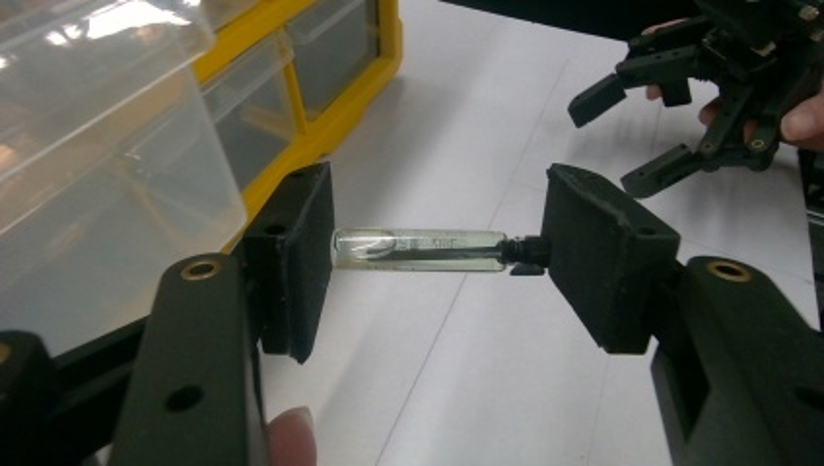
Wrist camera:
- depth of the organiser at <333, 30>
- 12 inches, roughly.
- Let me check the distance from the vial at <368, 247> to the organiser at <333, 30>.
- Somewhere around 10 inches.
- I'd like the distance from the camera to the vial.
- Depth: 4 inches.
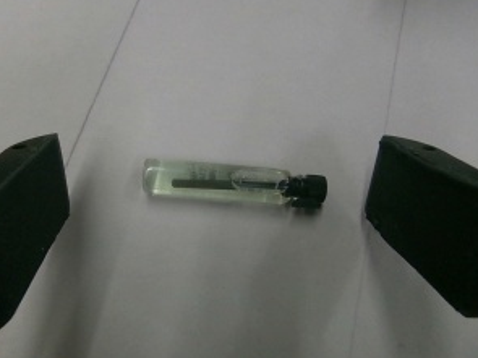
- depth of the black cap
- 4 inches, roughly.
